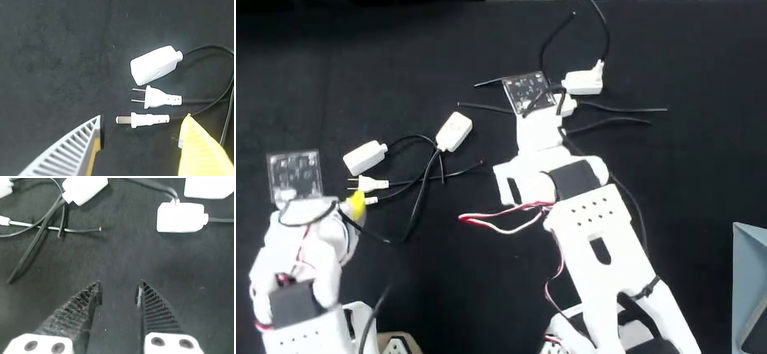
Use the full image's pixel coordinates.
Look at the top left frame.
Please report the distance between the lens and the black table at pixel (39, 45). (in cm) 25.6cm.
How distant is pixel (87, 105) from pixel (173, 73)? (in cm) 9.8cm.
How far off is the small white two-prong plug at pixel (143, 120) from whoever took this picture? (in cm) 20.3cm.
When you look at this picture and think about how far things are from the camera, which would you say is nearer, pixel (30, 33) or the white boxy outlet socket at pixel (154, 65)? The white boxy outlet socket at pixel (154, 65).
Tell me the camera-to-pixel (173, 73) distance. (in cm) 22.6cm.
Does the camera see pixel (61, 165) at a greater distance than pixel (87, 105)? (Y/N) N.
